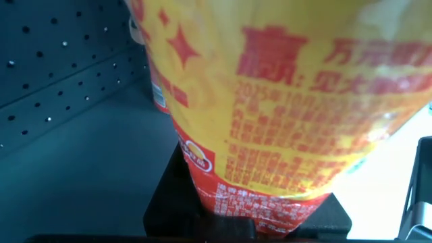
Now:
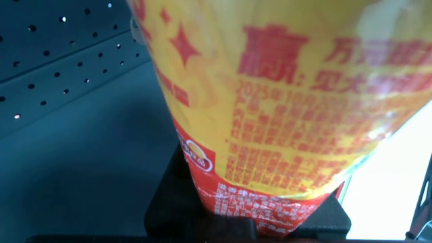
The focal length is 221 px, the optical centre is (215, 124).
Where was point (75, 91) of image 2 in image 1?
[75, 108]
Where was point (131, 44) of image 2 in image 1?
[126, 63]
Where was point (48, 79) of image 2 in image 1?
[53, 98]
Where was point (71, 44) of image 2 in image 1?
[72, 67]
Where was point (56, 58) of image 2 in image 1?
[59, 79]
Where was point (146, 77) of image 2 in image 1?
[141, 92]
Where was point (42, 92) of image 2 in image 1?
[46, 110]
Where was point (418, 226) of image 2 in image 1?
[406, 229]
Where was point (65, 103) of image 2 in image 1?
[66, 119]
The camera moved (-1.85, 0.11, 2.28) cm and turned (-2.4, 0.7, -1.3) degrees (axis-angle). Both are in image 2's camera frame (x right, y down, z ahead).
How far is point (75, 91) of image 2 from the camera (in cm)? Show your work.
In image 1: (75, 108)
Lens distortion: small
Corrected for the turn = (75, 108) rotated by (2.4, -0.7, 1.3) degrees = (71, 95)
Shift in x = 71 − 75 = -4 px, too small to triangulate
Depth by eye ≈ 24.4 cm
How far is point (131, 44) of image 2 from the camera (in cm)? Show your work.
In image 1: (126, 63)
Lens distortion: small
Corrected for the turn = (126, 63) rotated by (2.4, -0.7, 1.3) degrees = (123, 50)
Shift in x = 123 − 131 = -8 px, too small to triangulate
Depth by eye ≈ 27.2 cm
